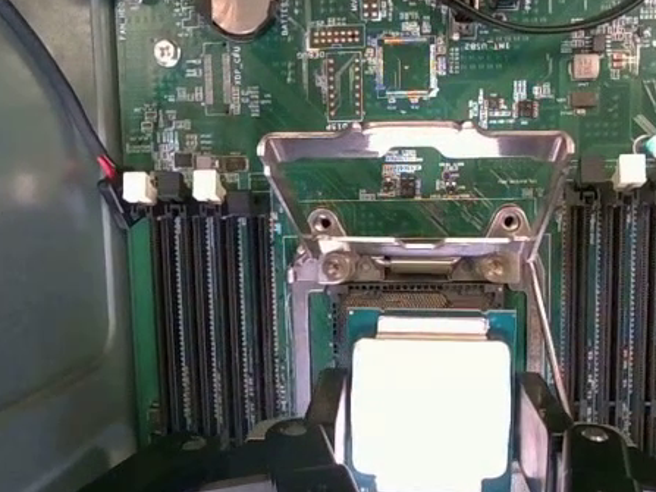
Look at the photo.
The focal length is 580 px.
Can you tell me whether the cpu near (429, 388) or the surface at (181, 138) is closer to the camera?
The cpu near (429, 388)
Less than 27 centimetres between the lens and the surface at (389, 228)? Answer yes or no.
Yes
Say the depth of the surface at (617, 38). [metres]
0.157 metres
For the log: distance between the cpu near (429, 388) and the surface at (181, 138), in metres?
0.107 metres
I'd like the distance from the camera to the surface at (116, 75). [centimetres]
18.5 centimetres
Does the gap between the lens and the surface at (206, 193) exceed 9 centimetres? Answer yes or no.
Yes
